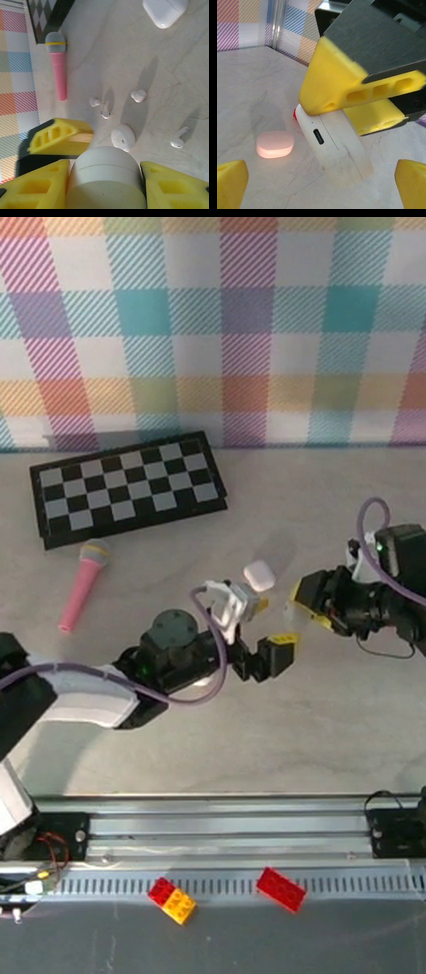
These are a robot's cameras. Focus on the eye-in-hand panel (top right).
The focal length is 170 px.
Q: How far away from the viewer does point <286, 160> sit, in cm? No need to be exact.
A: 27 cm.
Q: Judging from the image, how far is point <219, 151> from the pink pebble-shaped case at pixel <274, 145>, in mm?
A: 82 mm.
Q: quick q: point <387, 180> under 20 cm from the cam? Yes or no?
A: No.
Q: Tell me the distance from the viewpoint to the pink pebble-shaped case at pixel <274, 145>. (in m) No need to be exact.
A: 0.26 m.
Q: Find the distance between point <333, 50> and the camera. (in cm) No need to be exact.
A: 8 cm.
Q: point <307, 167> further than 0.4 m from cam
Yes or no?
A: No.
